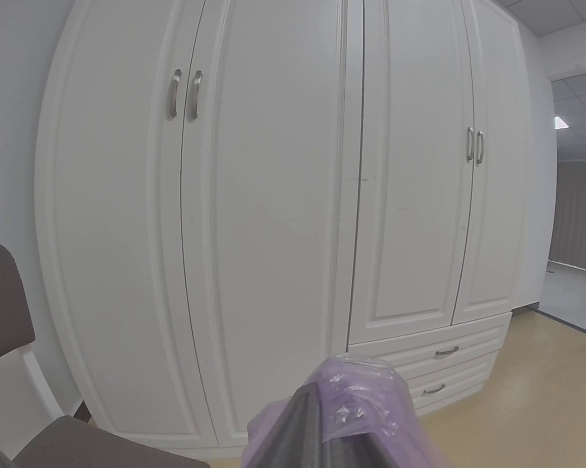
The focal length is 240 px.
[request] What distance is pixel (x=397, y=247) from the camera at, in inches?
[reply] It's roughly 23.5 in from the lens.
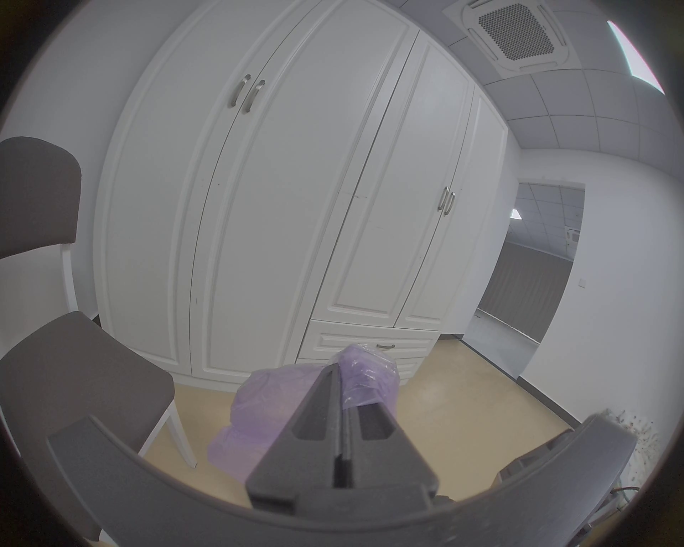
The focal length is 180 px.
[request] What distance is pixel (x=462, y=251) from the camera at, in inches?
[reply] It's roughly 32.6 in from the lens.
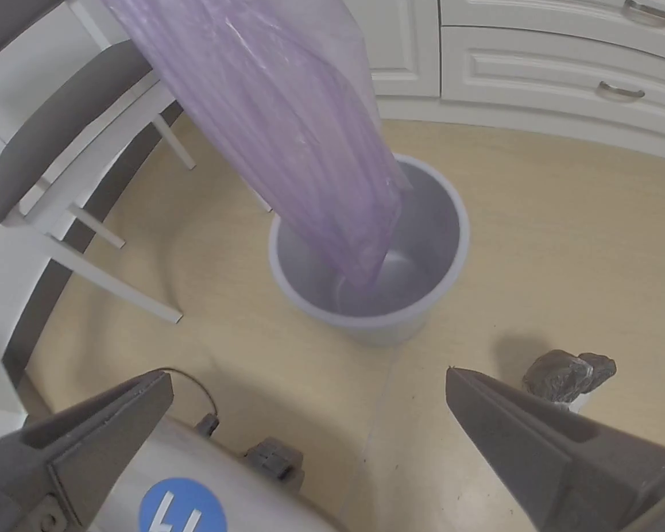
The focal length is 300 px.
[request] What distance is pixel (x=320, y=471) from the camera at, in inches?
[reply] It's roughly 17.1 in from the lens.
